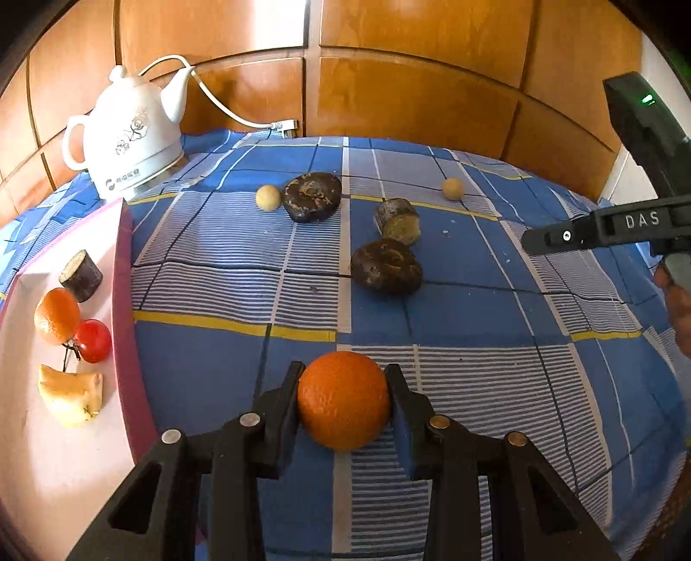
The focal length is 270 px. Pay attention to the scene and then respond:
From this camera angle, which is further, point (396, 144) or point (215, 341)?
point (396, 144)

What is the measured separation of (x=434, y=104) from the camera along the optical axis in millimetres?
340

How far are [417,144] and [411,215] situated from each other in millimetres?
275

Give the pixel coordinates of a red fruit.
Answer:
(94, 340)

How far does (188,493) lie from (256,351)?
0.085 meters

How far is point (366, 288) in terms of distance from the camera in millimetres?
151

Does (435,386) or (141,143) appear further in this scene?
(141,143)

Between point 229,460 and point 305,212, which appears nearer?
point 229,460

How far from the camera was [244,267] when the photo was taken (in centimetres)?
16.6

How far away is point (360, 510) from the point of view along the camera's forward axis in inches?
3.25

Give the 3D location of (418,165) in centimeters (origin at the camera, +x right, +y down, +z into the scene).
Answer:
(10.0, -18.2, 31.2)

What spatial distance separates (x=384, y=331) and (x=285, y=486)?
0.095 m

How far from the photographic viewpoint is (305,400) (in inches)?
3.44

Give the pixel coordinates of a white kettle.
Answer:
(130, 134)

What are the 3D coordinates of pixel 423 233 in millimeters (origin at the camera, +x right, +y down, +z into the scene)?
(67, -57, 211)

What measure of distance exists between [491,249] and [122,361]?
27.4 centimetres

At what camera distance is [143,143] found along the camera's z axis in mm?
208

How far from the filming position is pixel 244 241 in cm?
18.3

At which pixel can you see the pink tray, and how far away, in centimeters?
[123,276], 13.3 centimeters

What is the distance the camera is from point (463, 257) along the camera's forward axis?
196 mm
